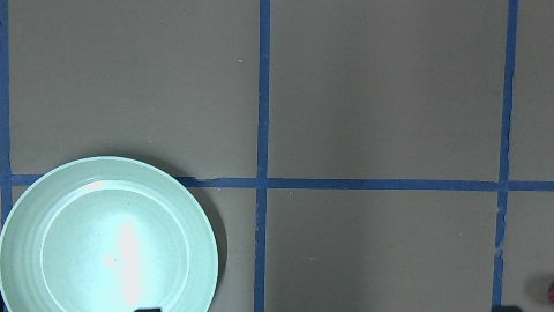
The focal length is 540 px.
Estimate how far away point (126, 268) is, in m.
0.506
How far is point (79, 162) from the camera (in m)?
0.478
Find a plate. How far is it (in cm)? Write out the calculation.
Pixel: (106, 239)
Edge pixels: (0, 284), (213, 235)
Apparent span = sqrt((213 - 0)^2 + (284 - 235)^2) = 219 px
Real span: about 19.3 cm
Depth = focal length * real span / apparent span = 540 * 19.3 / 219 = 47.6 cm
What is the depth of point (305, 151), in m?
0.514
